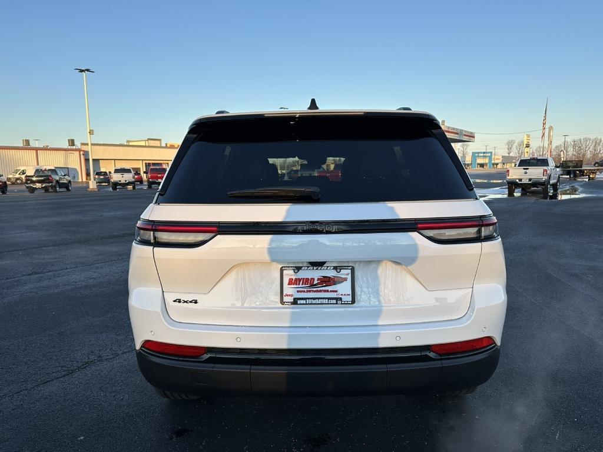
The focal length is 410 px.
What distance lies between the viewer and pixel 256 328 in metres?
1.97

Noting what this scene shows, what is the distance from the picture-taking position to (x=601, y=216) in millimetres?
12289

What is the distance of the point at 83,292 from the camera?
17.2ft

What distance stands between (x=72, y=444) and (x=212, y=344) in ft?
3.75

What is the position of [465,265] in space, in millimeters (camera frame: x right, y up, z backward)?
(806, -192, -1997)

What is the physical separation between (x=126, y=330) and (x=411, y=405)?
2.76 meters

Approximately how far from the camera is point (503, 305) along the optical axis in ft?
6.87

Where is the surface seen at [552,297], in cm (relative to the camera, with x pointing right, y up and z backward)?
(297, -85, -482)

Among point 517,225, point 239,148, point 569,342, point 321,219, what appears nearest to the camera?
point 321,219

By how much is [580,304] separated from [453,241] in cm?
361

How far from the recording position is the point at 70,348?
3.61 m

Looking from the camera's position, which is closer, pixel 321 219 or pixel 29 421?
pixel 321 219

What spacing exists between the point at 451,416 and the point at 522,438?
384 millimetres

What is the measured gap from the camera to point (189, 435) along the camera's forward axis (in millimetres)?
2373

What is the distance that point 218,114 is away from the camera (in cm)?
240

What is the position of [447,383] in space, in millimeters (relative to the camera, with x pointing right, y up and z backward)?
(723, -779, -2010)

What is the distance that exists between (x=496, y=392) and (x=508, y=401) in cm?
11

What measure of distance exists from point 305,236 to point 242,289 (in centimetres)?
41

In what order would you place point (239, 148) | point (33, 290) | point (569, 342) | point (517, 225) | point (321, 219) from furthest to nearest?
point (517, 225) → point (33, 290) → point (569, 342) → point (239, 148) → point (321, 219)

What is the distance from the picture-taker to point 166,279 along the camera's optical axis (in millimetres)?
2033

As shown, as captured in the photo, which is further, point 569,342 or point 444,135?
point 569,342

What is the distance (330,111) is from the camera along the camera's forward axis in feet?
7.50

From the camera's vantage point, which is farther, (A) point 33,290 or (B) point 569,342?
(A) point 33,290
